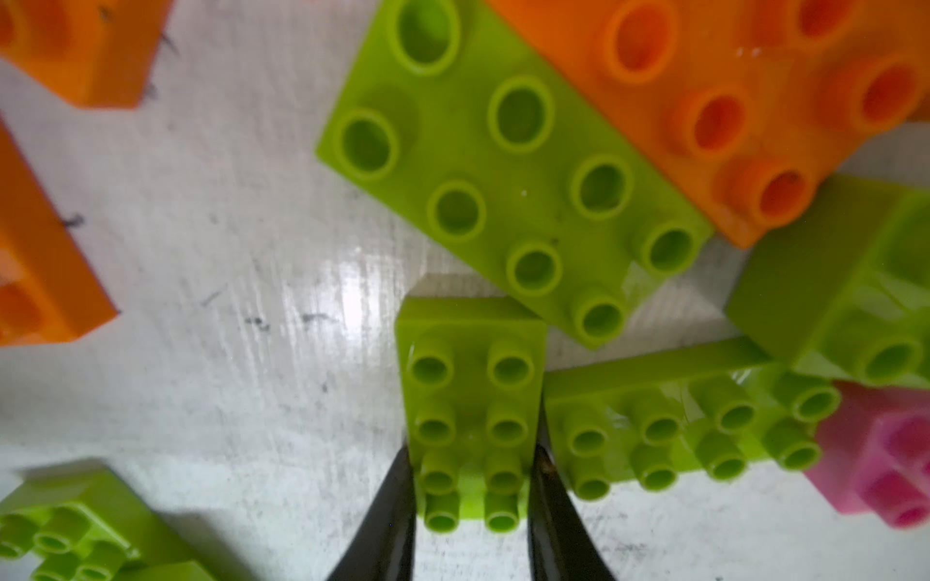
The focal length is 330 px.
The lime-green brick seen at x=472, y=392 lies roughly 3.3 cm from the fingertips.
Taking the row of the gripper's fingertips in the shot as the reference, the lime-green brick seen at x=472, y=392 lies above it.
